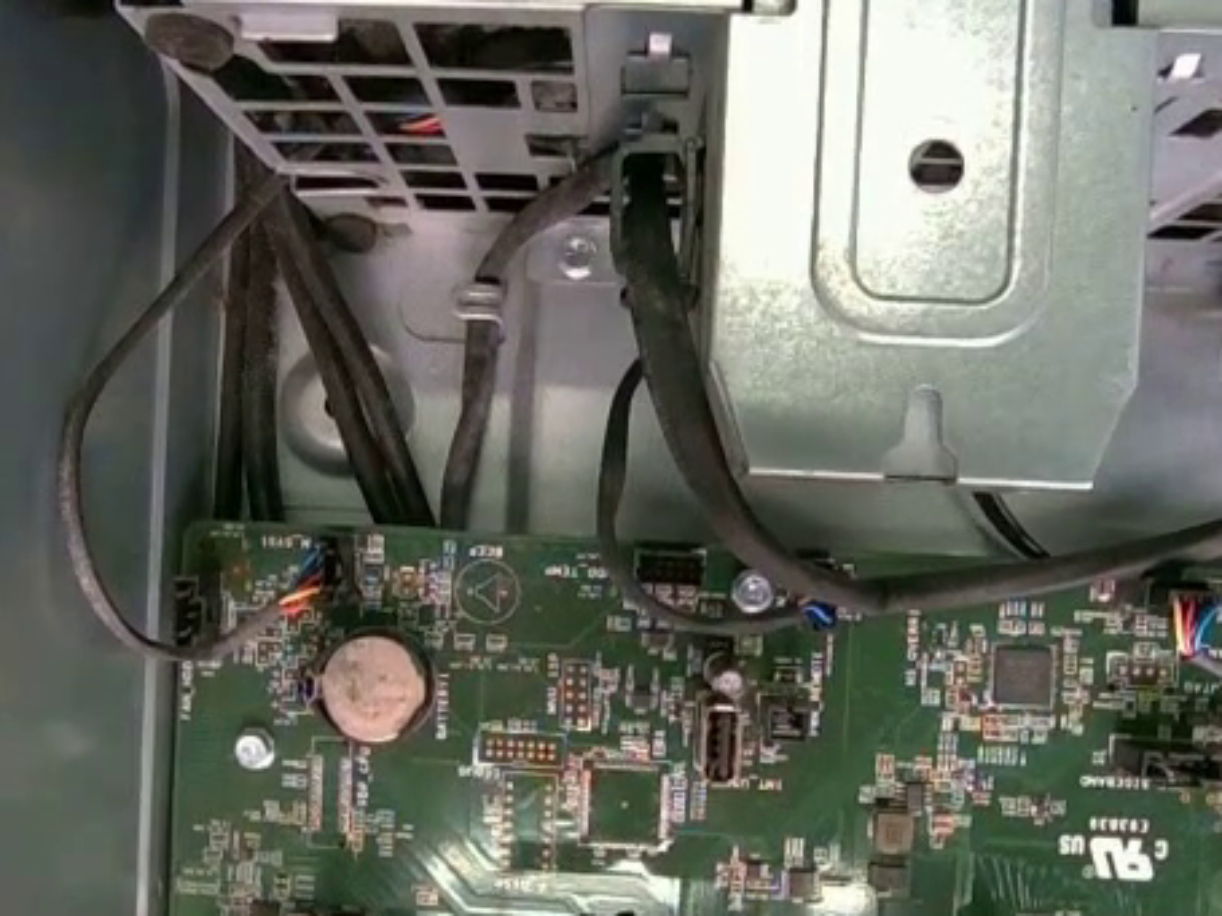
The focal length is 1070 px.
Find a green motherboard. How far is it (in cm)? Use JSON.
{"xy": [605, 812], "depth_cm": 20.4}
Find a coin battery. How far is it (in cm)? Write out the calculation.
Location: (369, 683)
Opposite edges: (334, 726), (416, 644)
Size in the image = sqrt((416 - 334)**2 + (726 - 644)**2) = 116 px
Physical size ~ 2.2 cm
Distance = focal length * physical size / size in the image = 1070 * 2.2 / 116 = 20.3 cm
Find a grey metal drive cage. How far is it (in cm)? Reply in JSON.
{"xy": [927, 154], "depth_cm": 12.0}
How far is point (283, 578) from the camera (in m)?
0.205
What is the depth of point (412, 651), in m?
0.198
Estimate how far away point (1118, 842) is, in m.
0.200
